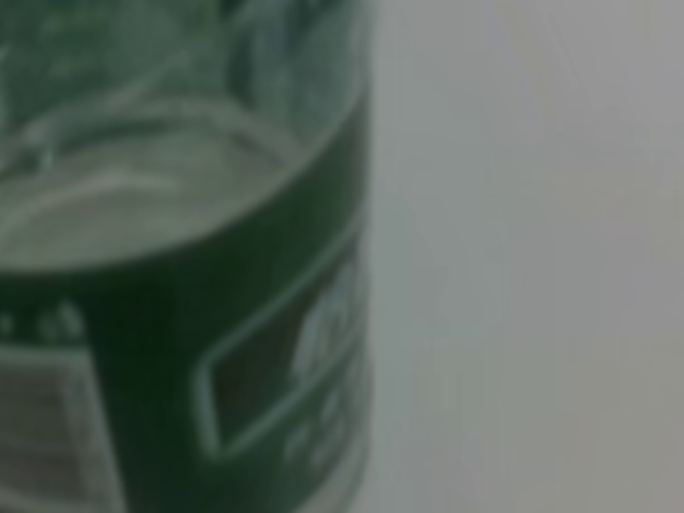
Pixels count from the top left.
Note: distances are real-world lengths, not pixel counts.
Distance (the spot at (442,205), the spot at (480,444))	5.9 centimetres
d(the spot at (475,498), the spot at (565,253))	5.9 centimetres
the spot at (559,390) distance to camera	25.1 centimetres
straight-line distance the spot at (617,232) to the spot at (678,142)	2.9 centimetres
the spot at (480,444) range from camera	24.4 centimetres
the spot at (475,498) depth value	23.7 centimetres
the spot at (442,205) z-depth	28.5 centimetres
